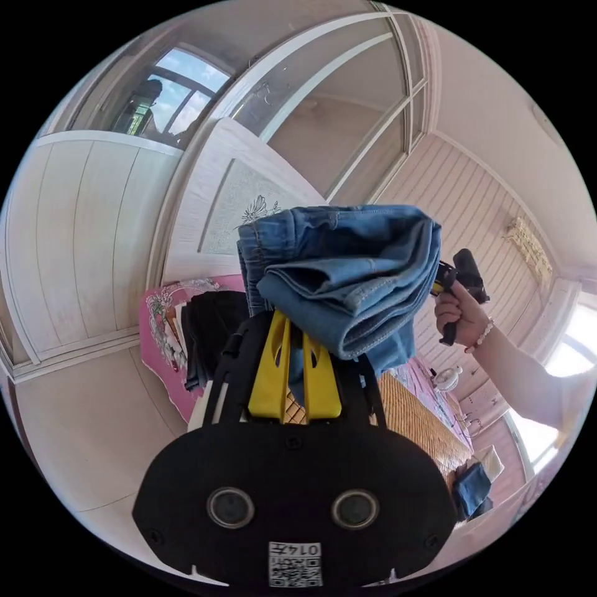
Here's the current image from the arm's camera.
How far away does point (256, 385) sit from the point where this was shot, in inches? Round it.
3 inches.
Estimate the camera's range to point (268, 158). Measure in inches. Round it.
17 inches.
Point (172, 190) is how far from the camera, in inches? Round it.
13 inches.
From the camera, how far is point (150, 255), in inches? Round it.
17 inches.
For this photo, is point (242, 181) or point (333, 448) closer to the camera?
Point (333, 448).
